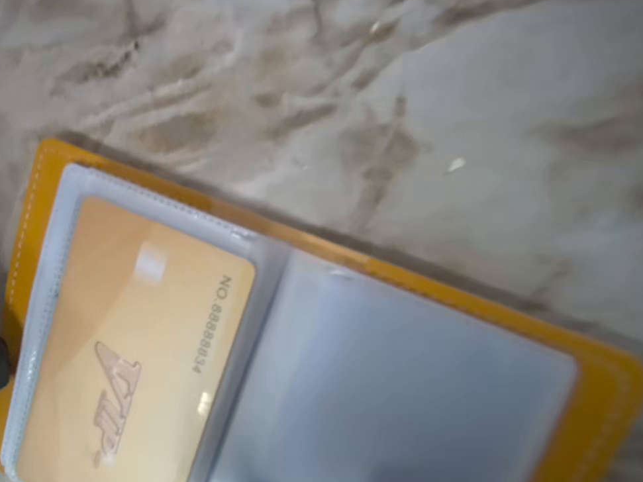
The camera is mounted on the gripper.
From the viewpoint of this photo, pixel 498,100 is 11.3 cm away.
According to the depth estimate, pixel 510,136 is 11.2 cm from the camera.
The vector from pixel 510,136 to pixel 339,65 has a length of 4.2 cm.
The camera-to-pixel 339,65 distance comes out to 11.8 cm.
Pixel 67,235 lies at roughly 11.6 cm from the camera.
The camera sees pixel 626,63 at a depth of 11.1 cm.
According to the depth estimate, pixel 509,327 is 10.8 cm from the camera.
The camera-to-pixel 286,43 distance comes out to 12.0 cm.
